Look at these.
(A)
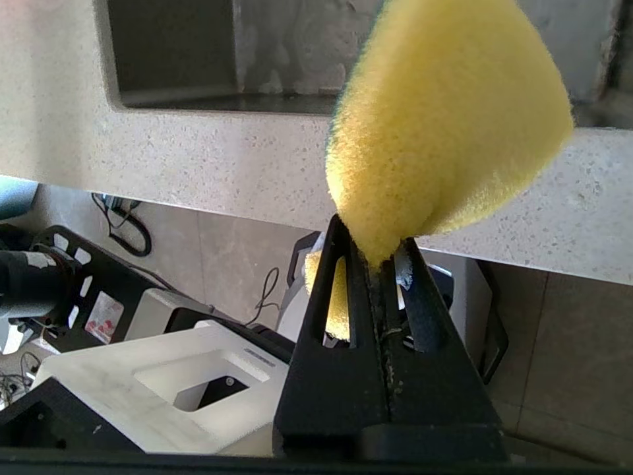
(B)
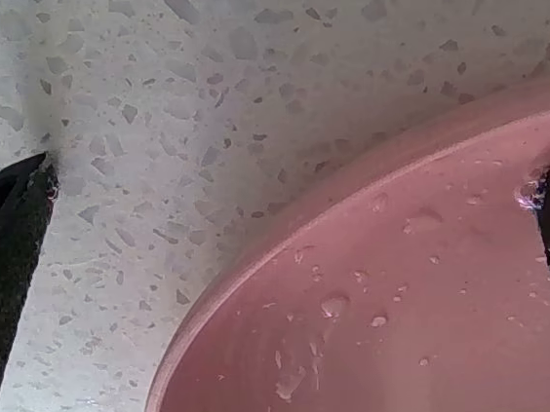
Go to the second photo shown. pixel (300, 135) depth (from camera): 0.12 metres
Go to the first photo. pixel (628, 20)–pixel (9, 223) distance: 2.73 metres
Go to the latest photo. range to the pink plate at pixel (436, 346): 0.16 metres
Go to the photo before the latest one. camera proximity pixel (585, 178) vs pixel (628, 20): pixel (585, 178)
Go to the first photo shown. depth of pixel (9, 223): 2.31 metres
